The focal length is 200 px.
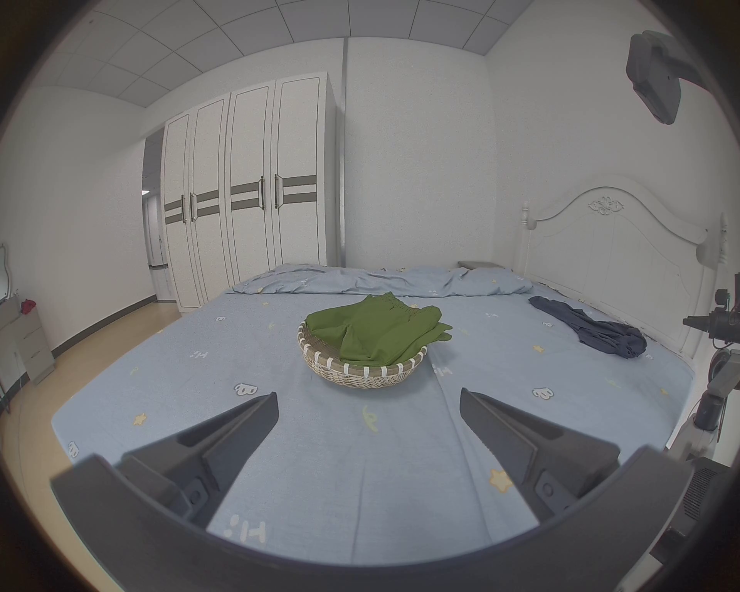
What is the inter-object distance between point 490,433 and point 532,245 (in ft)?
5.59

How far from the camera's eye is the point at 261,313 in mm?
692

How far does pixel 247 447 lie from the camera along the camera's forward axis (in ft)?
0.20

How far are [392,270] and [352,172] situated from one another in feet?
3.55

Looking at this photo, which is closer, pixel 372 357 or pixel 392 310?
pixel 372 357

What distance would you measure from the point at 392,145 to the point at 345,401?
80.13 inches

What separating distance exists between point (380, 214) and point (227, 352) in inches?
66.55

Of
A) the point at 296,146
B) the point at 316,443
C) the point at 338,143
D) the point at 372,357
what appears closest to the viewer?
the point at 316,443

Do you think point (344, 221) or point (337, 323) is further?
point (344, 221)

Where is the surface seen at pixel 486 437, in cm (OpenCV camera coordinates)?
(5.0, 6.0, 6.6)

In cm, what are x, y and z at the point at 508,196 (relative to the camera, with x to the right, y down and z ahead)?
(128.2, -91.9, 149.5)

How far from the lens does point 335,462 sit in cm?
21.9

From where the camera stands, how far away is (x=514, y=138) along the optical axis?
1.24 meters

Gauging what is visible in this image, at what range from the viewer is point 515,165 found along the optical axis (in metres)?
1.31

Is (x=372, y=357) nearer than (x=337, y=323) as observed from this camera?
Yes

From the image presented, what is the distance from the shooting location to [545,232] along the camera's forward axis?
1.08 metres

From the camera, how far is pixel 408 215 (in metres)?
1.79

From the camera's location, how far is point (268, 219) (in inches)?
51.22

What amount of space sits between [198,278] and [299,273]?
1201 mm

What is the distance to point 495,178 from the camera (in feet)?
5.44

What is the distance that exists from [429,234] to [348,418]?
72.76 inches

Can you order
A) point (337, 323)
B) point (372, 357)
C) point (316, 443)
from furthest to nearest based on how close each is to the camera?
point (337, 323), point (372, 357), point (316, 443)

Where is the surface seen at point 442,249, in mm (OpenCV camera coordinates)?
(721, -460, 1888)
